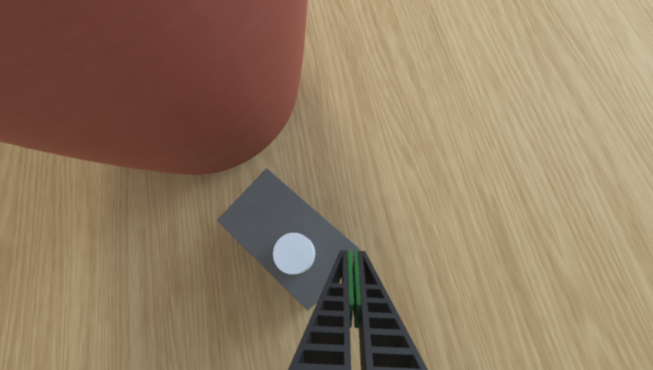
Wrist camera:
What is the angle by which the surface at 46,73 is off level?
85°
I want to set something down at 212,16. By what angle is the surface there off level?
84°
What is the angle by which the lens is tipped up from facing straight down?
17°
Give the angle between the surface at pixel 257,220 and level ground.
0°
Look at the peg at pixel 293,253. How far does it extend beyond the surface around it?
1 centimetre
